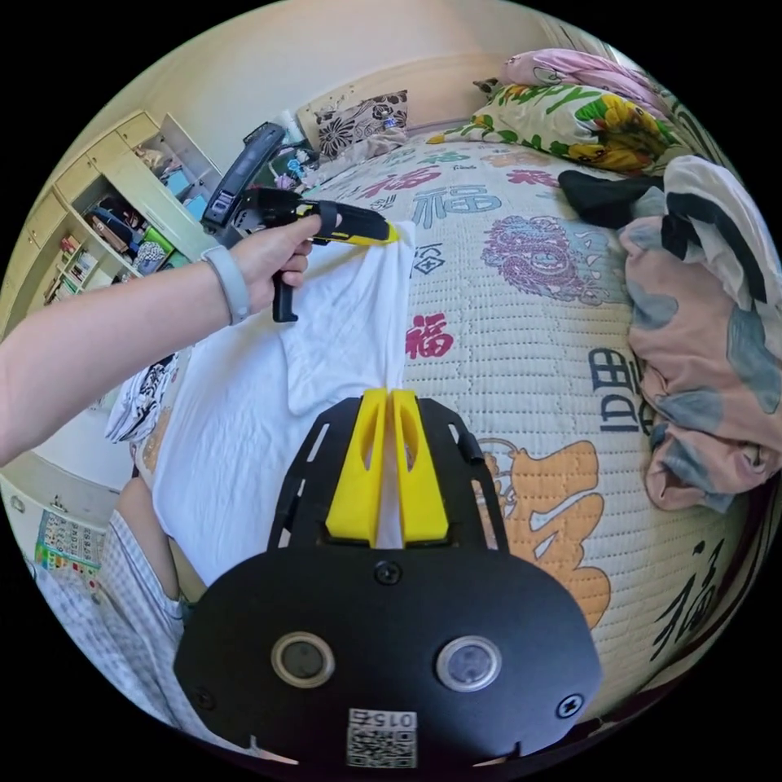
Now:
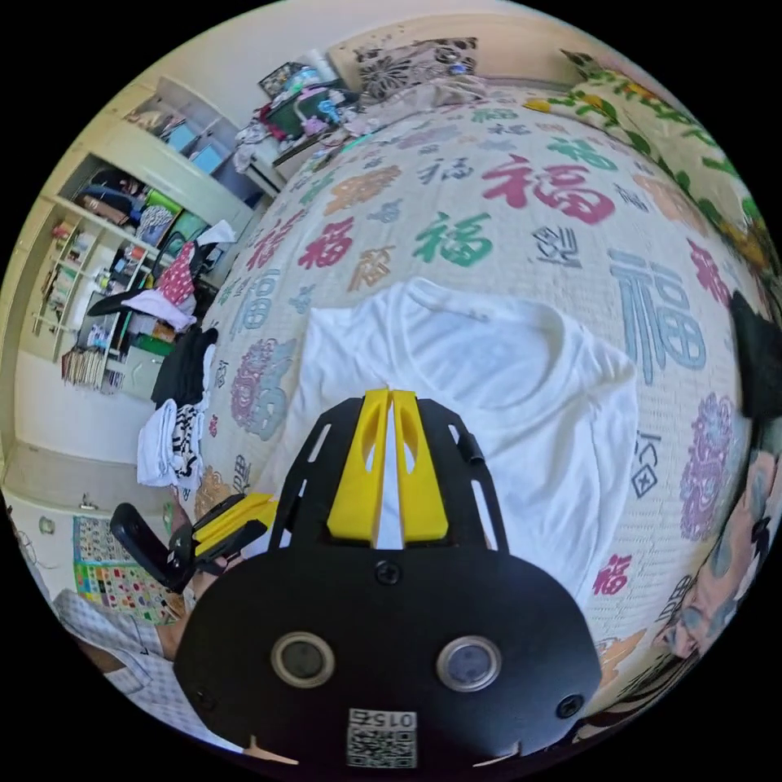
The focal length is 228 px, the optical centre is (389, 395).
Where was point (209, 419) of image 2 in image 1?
[173, 374]
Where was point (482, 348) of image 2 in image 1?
[323, 254]
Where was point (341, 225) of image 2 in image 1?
hidden
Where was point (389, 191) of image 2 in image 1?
hidden
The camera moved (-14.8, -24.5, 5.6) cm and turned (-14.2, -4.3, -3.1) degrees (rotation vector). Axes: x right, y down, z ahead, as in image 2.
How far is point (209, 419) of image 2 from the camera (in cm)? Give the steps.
In image 1: (173, 374)
Lens distortion: too large to triangulate
Depth ≈ 39.1 cm
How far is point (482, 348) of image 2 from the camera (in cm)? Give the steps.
In image 1: (323, 254)
Lens distortion: too large to triangulate
Depth ≈ 19.0 cm
